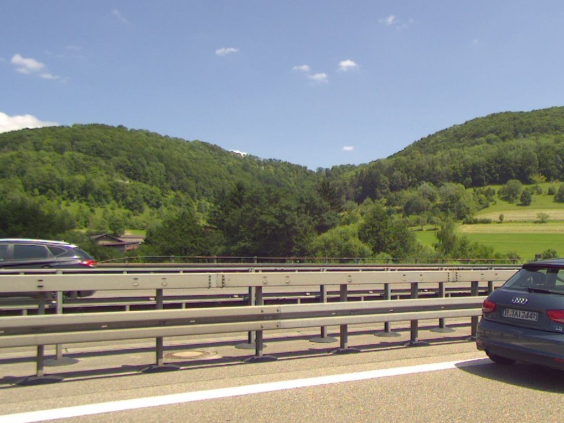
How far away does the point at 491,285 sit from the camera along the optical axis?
592 cm

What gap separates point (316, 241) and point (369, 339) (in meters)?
63.5

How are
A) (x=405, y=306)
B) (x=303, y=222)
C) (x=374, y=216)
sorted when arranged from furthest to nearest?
(x=303, y=222) → (x=374, y=216) → (x=405, y=306)

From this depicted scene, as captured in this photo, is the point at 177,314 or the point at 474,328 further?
the point at 177,314

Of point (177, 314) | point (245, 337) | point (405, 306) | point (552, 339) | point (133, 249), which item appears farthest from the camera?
point (133, 249)

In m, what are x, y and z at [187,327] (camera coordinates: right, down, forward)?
(-1.12, 1.34, 6.62)

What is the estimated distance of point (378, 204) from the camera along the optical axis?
239 feet

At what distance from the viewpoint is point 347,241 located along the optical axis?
227ft

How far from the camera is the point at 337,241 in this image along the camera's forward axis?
70.3 m

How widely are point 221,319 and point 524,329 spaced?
11.7ft

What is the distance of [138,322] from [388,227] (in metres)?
67.6

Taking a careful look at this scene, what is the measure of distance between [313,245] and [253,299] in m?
64.0

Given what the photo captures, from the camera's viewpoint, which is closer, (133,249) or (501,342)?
(501,342)

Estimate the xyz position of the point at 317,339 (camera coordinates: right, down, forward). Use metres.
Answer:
(0.61, 2.04, 8.96)

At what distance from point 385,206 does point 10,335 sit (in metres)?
69.8

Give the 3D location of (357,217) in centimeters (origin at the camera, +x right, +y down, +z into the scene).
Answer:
(1078, 81, 7612)

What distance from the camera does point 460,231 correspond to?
6853 centimetres

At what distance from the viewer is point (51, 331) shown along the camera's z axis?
6.00 m

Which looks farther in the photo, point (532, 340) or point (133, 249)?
point (133, 249)

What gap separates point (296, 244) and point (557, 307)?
73.0 meters

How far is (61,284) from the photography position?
248 inches

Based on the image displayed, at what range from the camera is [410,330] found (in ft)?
28.0

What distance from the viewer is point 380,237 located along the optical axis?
2831 inches
